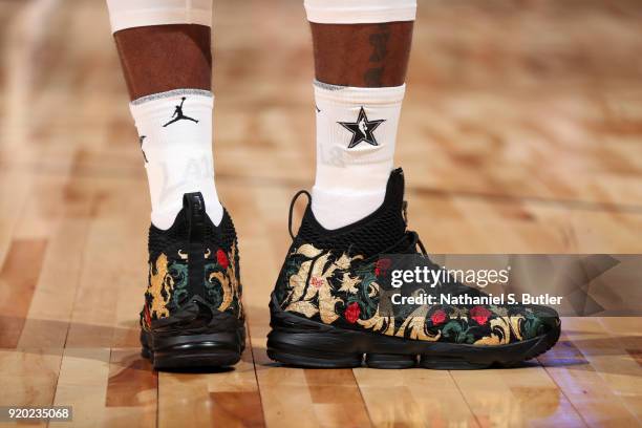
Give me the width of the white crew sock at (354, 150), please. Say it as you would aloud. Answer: Nine centimetres
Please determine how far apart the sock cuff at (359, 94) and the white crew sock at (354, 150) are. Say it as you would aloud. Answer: Seven centimetres
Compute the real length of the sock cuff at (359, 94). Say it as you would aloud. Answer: Ten centimetres
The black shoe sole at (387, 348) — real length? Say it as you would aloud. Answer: Thirty-three centimetres
